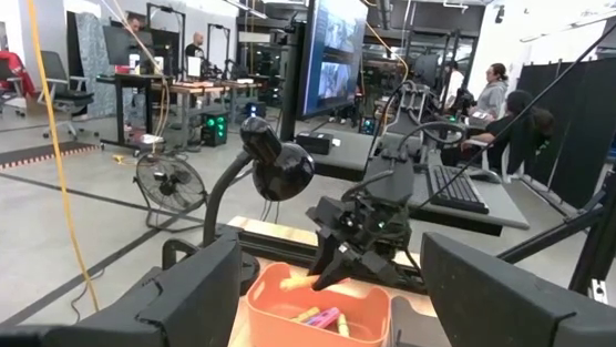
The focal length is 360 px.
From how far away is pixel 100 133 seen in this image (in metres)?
5.159

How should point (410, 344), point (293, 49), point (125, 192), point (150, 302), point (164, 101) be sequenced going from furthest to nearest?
1. point (164, 101)
2. point (125, 192)
3. point (293, 49)
4. point (410, 344)
5. point (150, 302)

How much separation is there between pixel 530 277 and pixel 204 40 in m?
6.581

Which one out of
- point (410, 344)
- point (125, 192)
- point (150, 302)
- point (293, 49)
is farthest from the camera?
point (125, 192)

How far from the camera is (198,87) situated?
4.839m

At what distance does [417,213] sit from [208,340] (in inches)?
41.67

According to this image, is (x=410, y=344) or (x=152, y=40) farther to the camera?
(x=152, y=40)

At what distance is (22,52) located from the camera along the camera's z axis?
18.131 ft

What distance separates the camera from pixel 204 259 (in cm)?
8.4

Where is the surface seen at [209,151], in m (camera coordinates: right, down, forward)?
(-1.414, -0.317, 5.129)

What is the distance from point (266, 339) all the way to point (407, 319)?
8.97 inches

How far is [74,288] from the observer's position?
6.382ft

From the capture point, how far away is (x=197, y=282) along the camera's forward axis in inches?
2.87

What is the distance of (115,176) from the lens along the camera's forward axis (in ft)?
12.526

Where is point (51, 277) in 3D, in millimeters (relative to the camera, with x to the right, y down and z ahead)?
(-1505, 610, 2015)

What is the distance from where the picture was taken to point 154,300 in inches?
2.55

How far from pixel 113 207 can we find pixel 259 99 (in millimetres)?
3471

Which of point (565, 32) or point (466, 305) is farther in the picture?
point (565, 32)

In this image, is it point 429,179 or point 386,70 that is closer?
point 429,179

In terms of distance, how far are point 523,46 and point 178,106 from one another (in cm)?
535.3

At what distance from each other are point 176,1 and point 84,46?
5.269 feet

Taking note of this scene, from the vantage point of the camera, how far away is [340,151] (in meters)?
1.281

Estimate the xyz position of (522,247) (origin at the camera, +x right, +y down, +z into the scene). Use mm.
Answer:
(400, 139, 675)
